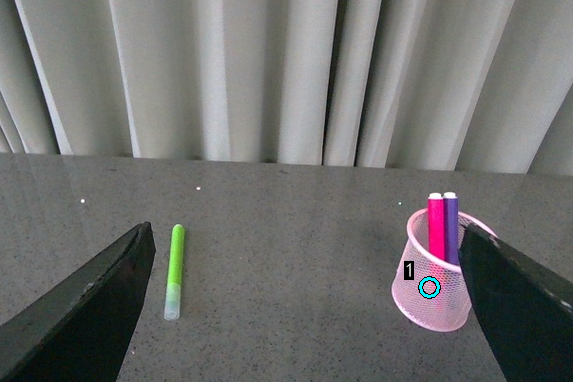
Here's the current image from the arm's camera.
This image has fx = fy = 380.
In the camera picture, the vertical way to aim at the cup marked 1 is down.
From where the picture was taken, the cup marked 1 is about 371 millimetres away.
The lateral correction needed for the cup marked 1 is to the right.
